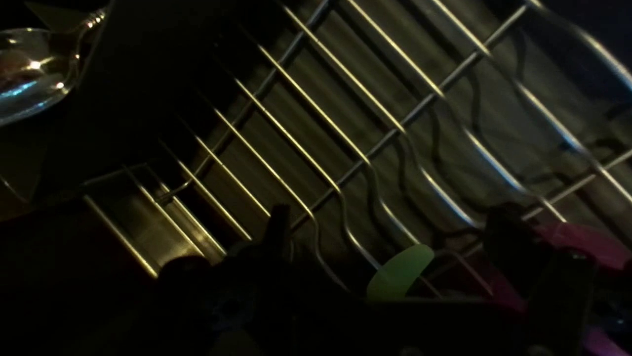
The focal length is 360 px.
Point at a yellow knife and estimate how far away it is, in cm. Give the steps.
Location: (399, 273)
Endpoints: (385, 263), (412, 283)
Span in pixels = √((412 - 385)² + (283 - 263)²) = 34 px
Physical span ≈ 2.0 cm
Distance from the camera = focal length · physical span / span in pixels = 360 · 2.0 / 34 = 21.2 cm
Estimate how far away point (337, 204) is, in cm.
27.7
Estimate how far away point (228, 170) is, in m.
0.30
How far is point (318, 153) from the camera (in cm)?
26.7
